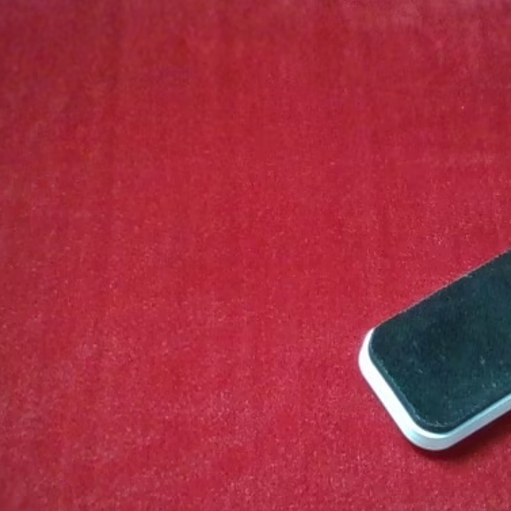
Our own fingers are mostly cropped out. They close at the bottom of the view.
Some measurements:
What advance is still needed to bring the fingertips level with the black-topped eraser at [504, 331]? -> About 218 mm.
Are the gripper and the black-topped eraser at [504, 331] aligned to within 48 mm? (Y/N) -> N.
